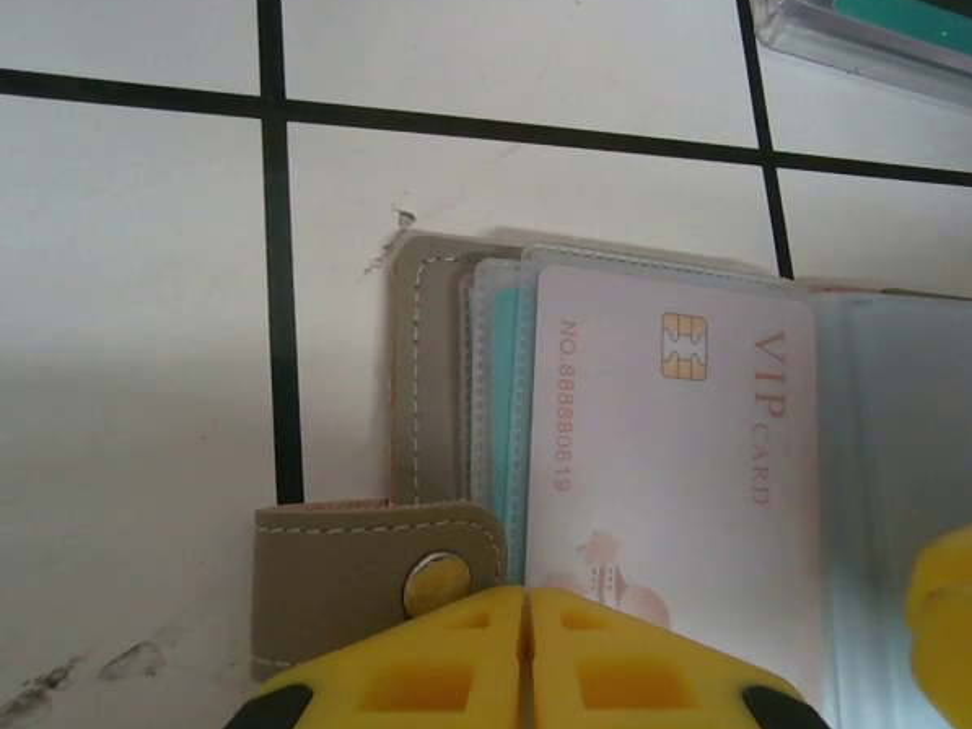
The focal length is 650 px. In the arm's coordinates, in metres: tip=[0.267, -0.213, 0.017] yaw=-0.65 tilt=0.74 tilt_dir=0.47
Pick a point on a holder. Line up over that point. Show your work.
Holder: at (427, 379)
Where the gripper would land: (504, 608)
Offset right in the picture: about -0.014 m
Offset up in the picture: about 0.036 m
Picture right, in the arm's axes = (cos(yaw), sin(yaw)) = (cos(-0.65), sin(-0.65)) = (0.796, -0.605)
Picture up, in the arm's axes = (-sin(yaw), cos(yaw)) = (0.605, 0.796)
Move = offset right * picture right + offset up * picture up = -0.014 * (0.796, -0.605) + 0.036 * (0.605, 0.796) = (0.011, 0.037) m
New position = tip + move = (0.267, -0.213) + (0.011, 0.037) = (0.278, -0.176) m
Length of the move = sqrt(0.011^2 + 0.037^2) = 0.039 m
Lined up before moving (within 0.02 m)? 0.039 >= 0.02, so no
